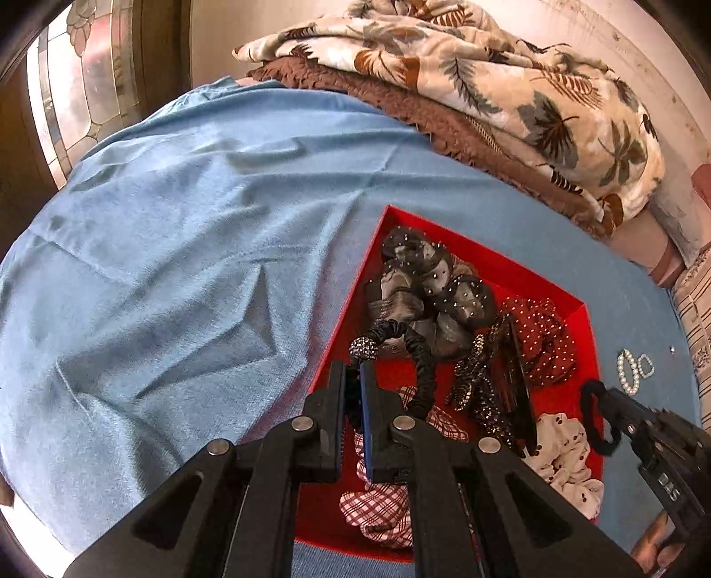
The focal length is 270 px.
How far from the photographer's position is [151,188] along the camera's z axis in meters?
0.223

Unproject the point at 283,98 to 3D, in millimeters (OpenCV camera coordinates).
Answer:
(-120, -341, 364)

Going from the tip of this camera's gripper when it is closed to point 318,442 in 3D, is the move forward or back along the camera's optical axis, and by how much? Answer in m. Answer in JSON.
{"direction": "back", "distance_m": 0.056}

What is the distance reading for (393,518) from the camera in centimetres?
9.5

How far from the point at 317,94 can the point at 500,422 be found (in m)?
0.512

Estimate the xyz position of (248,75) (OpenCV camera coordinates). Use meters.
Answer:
(-0.277, -0.585, 0.498)

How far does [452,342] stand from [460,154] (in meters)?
0.395

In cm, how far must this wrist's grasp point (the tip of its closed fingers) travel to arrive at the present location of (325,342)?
5.0

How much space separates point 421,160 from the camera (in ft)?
1.194

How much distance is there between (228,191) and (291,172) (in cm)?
7.6

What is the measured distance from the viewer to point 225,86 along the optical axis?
0.404 m

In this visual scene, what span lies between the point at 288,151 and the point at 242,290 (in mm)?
210

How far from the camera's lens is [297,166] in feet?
0.940

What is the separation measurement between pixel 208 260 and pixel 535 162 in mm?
513

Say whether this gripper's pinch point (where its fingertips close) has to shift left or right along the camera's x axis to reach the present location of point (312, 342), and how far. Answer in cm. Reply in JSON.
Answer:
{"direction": "left", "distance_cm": 2.7}

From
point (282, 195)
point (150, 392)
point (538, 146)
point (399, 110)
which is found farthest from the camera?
point (399, 110)

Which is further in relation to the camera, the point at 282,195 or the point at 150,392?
the point at 282,195

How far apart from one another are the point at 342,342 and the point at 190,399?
9.9cm

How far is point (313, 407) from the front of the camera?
8.9 centimetres

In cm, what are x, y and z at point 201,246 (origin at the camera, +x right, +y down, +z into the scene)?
(-12.6, -4.3, 19.8)

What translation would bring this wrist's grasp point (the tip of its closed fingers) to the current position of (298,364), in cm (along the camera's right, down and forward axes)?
(-3.4, 0.6, 3.4)

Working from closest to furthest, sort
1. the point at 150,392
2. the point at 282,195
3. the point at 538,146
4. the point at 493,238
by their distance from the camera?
the point at 150,392, the point at 282,195, the point at 493,238, the point at 538,146

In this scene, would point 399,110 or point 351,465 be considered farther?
point 399,110

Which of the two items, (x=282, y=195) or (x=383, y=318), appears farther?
(x=282, y=195)

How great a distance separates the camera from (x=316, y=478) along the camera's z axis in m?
0.066

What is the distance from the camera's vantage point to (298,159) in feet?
0.974

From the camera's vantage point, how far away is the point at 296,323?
0.591ft
